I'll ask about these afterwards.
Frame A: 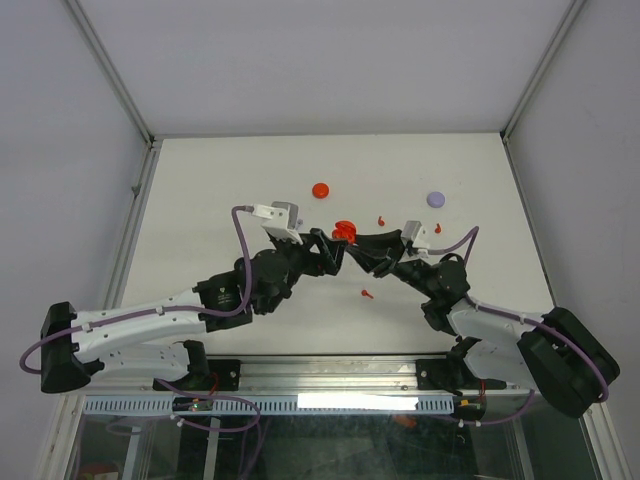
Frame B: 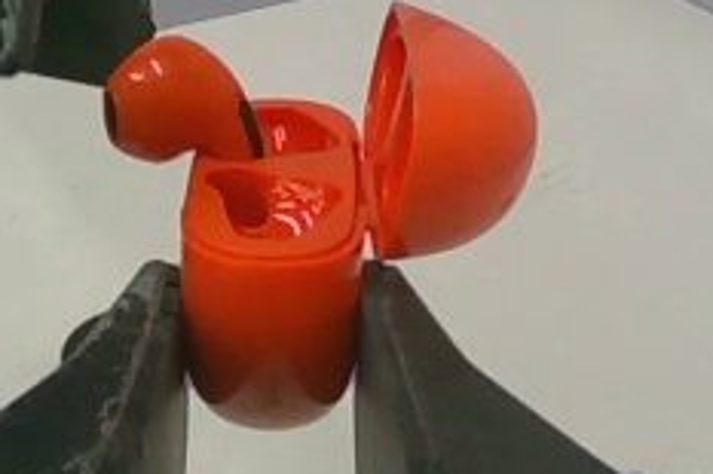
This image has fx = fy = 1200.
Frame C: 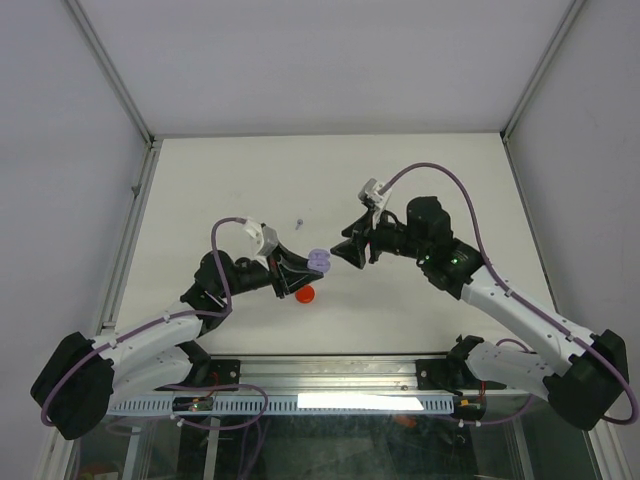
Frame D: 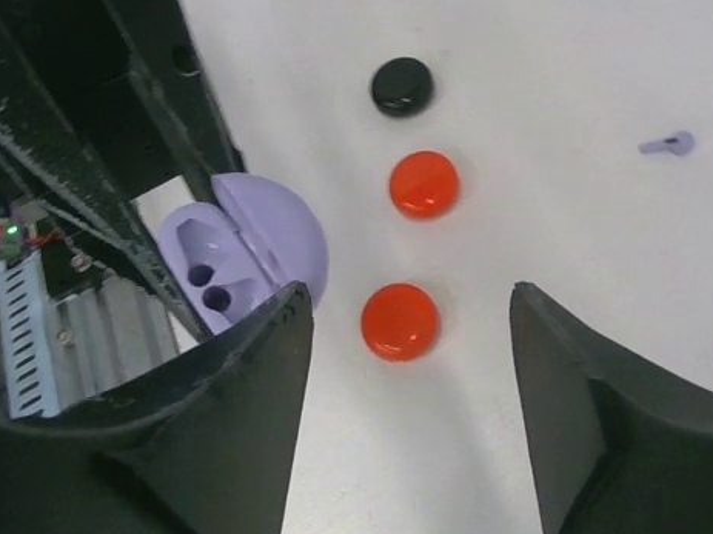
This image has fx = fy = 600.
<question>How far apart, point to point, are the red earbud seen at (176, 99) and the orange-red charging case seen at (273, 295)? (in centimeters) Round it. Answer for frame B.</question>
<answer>About 3 cm, straight-line.</answer>
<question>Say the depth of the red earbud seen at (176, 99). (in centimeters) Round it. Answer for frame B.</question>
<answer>14 cm.</answer>
